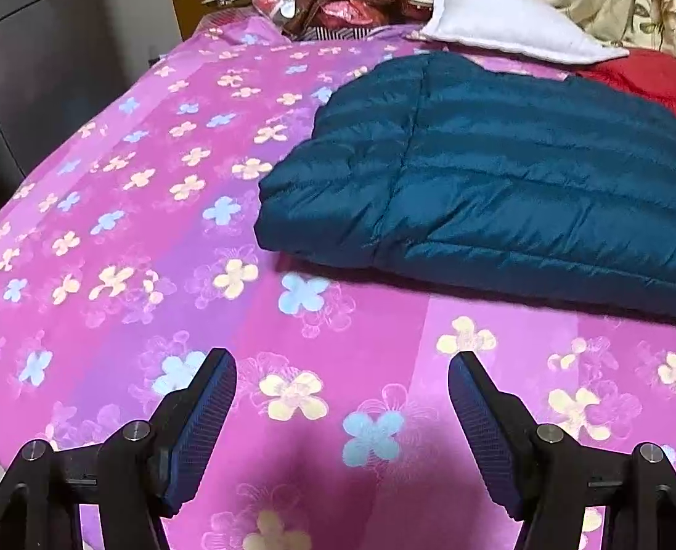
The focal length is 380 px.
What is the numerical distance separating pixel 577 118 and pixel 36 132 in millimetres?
1382

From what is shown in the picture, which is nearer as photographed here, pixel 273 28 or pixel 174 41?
pixel 273 28

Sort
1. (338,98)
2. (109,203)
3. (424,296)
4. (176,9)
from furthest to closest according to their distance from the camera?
(176,9) → (109,203) → (338,98) → (424,296)

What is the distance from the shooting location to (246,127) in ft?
1.518

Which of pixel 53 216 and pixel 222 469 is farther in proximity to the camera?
pixel 53 216

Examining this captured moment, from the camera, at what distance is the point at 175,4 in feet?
3.515

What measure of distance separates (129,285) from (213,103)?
36.2 cm

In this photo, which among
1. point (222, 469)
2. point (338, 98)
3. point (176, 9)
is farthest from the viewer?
point (176, 9)

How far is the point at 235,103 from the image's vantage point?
1.703ft

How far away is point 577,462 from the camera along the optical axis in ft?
0.200

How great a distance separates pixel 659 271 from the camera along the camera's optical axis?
19.5 cm

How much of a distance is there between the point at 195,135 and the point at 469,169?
1.244 ft

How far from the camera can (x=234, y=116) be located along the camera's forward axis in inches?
19.22

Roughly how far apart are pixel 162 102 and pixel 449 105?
499 mm

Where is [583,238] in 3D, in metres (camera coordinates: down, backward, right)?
(-0.022, -0.200, 0.152)

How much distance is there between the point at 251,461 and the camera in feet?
0.665

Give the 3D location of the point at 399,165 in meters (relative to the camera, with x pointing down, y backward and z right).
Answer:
(-0.074, -0.247, 0.041)

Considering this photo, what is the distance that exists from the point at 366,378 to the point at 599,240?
6.75 inches

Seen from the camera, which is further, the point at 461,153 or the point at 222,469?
the point at 461,153

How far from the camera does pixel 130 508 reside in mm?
52

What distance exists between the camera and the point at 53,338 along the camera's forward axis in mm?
267

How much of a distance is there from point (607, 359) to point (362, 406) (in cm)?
17.8

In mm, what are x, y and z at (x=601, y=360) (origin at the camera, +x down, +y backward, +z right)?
(62, -218, 186)
